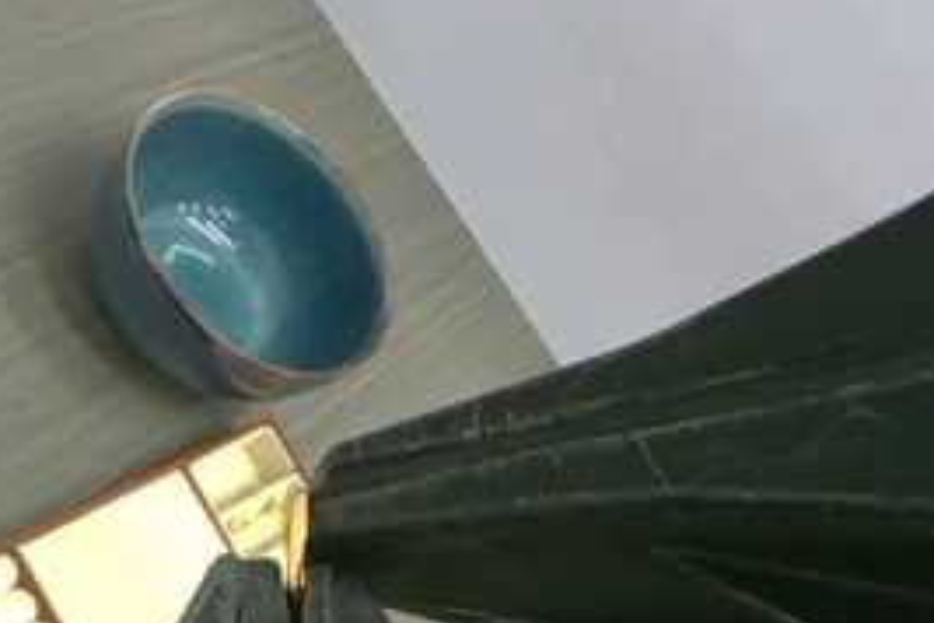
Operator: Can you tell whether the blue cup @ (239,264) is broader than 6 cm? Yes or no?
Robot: yes
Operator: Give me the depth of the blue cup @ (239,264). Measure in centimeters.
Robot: 64.3
